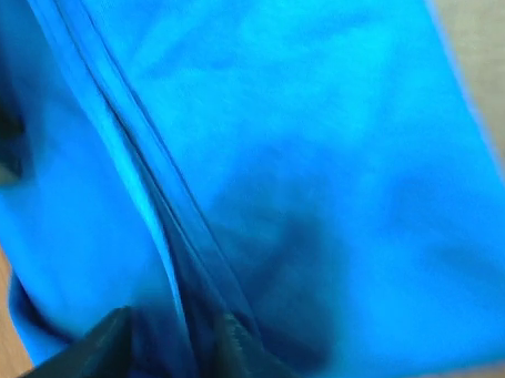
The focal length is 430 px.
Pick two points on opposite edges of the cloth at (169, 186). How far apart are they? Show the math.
Actual size ≈ 16.3 cm
Edges: (0, 240), (462, 94)
Size in pixels = sqrt((462 - 0)^2 + (240 - 94)^2) = 485 px
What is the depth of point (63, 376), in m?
0.087
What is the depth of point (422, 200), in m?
0.118
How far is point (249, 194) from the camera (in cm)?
13.4
